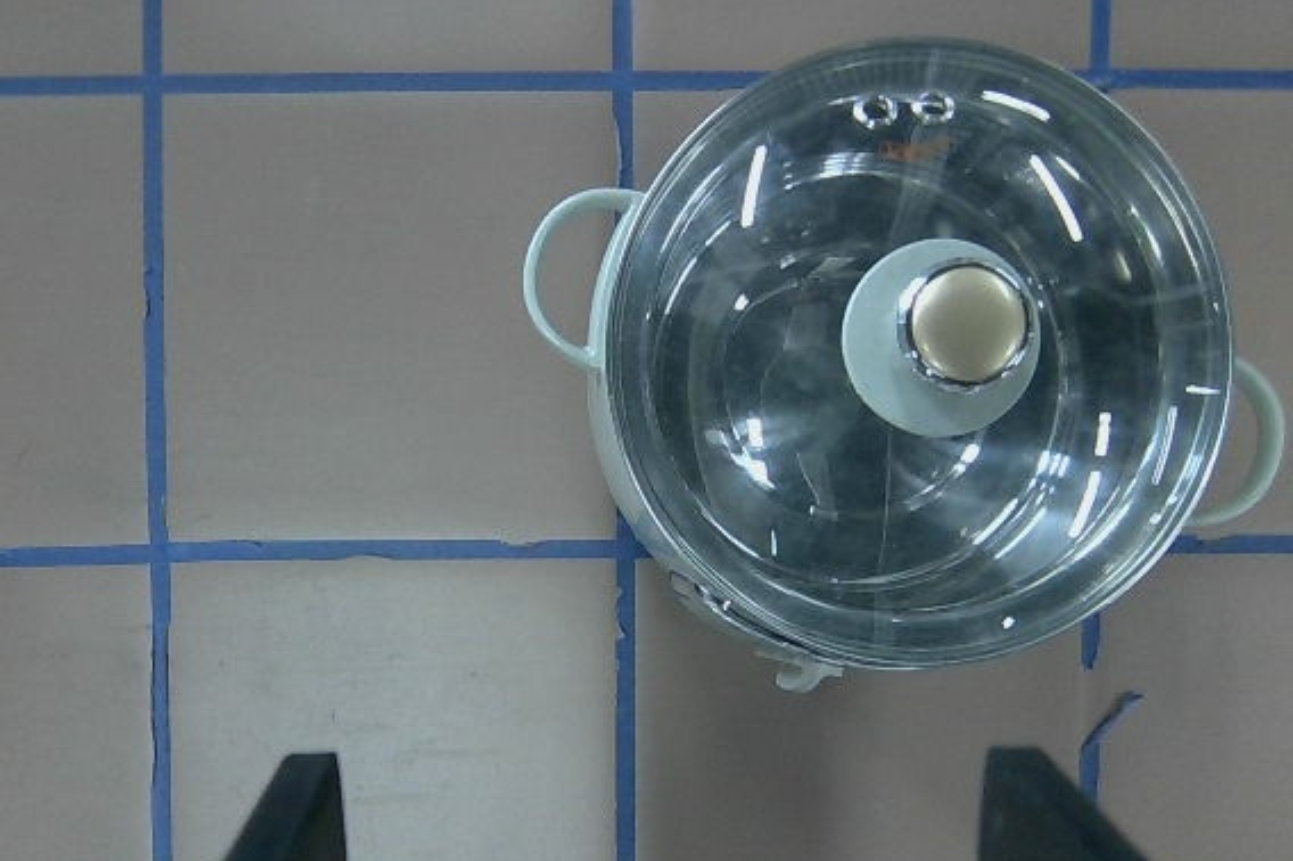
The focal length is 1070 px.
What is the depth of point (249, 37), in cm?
53.4
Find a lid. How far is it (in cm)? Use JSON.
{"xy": [920, 338], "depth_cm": 34.6}
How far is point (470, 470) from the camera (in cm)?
54.0
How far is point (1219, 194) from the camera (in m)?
0.54
